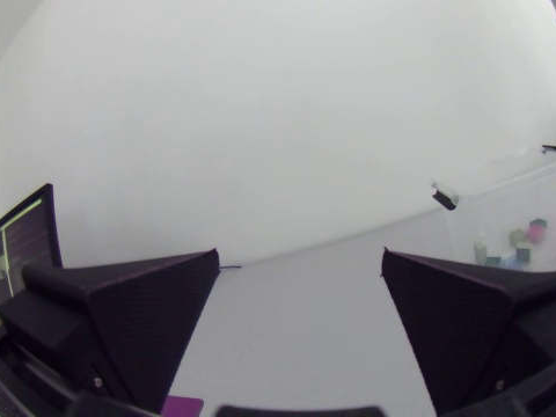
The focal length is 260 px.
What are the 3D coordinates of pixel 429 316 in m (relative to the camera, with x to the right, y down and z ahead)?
(0.046, 0.035, 0.068)

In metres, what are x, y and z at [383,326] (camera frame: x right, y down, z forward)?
(0.163, 0.189, 0.362)

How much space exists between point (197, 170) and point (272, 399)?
27.64 inches

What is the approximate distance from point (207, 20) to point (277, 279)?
2.829 feet

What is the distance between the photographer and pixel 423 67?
2.120 ft

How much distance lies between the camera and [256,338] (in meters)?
0.45

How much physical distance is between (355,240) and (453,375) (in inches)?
29.15

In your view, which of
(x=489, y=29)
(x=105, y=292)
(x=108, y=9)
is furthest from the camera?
(x=108, y=9)

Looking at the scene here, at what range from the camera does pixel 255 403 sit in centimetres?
28.7

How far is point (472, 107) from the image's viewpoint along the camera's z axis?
64.5 centimetres

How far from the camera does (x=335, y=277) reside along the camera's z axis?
589 millimetres

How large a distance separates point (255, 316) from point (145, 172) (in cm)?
64.6

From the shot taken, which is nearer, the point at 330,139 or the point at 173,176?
the point at 330,139

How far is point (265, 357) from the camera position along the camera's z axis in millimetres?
387

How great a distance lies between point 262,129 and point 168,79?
391mm

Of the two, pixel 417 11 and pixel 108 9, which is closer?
pixel 417 11

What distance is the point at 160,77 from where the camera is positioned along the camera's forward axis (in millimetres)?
774

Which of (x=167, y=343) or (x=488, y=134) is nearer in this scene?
(x=167, y=343)

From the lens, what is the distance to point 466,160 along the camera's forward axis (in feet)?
2.26

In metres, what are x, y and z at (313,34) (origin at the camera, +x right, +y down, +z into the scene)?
(0.100, -0.536, 0.677)

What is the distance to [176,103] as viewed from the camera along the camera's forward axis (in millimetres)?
786

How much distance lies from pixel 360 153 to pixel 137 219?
2.716ft

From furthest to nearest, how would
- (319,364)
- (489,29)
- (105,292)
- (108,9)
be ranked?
(108,9)
(489,29)
(319,364)
(105,292)
